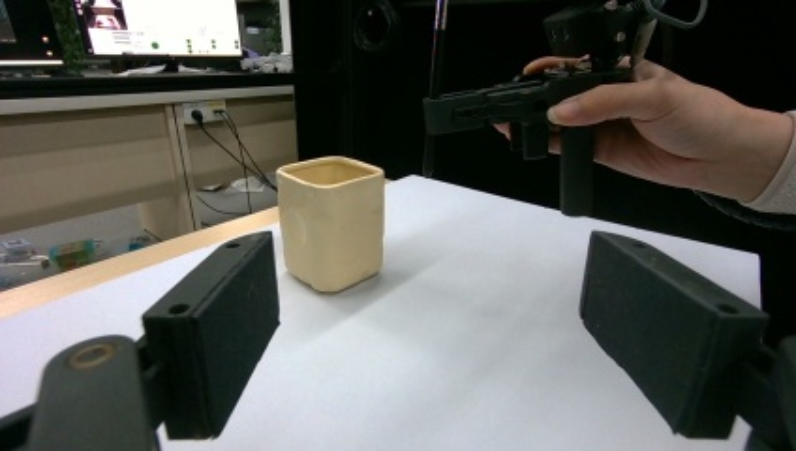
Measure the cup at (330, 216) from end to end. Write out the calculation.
Actual span ≈ 13.8 cm
Edges: (330, 156), (330, 292)
Span in pixels = 292 - 156 = 136 px
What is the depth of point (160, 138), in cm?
147.3
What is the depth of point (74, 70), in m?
1.561
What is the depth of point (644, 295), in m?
0.078
